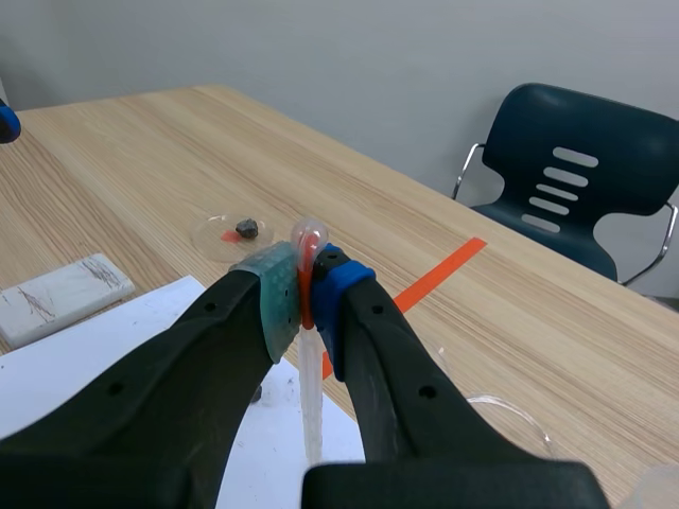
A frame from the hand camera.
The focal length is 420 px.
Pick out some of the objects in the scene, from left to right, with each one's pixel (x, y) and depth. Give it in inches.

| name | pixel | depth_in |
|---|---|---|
| white rectangular block | [33, 310] | 13.4 |
| clear petri dish | [216, 238] | 18.6 |
| orange tape strip | [229, 235] | 18.8 |
| dark gray rock | [248, 228] | 18.3 |
| white paper sheet | [265, 469] | 11.1 |
| orange tape strip | [411, 296] | 17.5 |
| clear petri dish | [512, 422] | 13.4 |
| dark green chair | [567, 160] | 42.1 |

